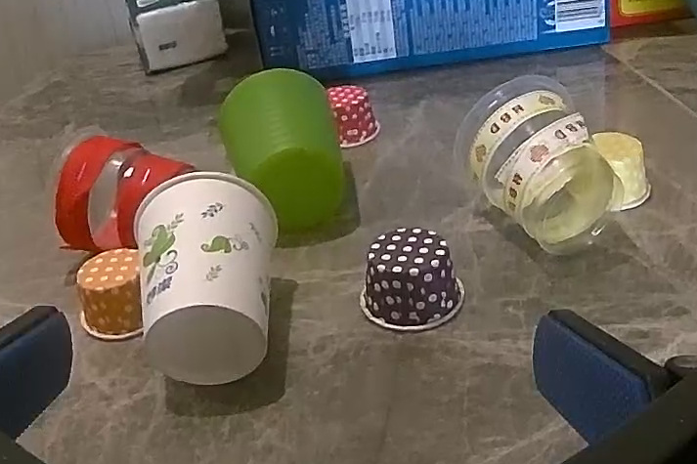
Please work out how wide the white paper cup at (206, 229) is. Tell me briefly.
5 cm or so.
Please work out how wide the green plastic cup at (277, 118) is. Tell me briefly.
6 cm or so.
Measure longest side of the white paper cup at (206, 229). Tell me briefly.
10 cm.
Which one is closer up, the white paper cup at (206, 229) or the green plastic cup at (277, 118)? Tell me briefly.
Should be the white paper cup.
